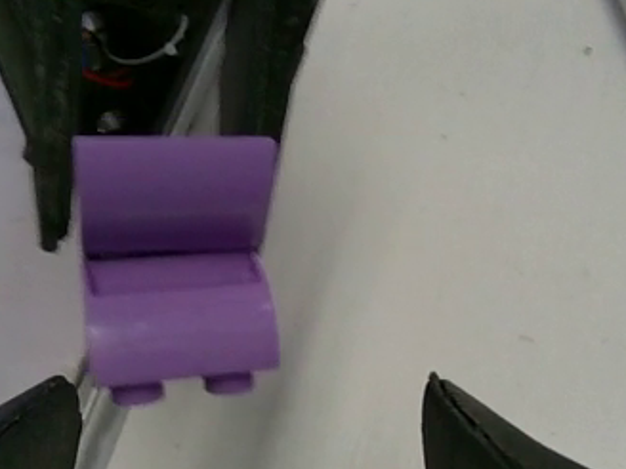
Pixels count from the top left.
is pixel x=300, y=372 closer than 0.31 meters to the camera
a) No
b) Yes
a
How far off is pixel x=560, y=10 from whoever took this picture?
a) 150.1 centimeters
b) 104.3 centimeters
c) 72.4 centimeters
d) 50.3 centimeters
d
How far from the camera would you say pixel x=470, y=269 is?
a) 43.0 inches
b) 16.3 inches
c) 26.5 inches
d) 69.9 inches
b
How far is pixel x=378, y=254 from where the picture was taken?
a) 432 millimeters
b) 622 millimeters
a
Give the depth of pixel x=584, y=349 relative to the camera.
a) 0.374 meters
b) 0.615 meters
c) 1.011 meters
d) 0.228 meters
a
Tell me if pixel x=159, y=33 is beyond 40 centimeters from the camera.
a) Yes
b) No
a
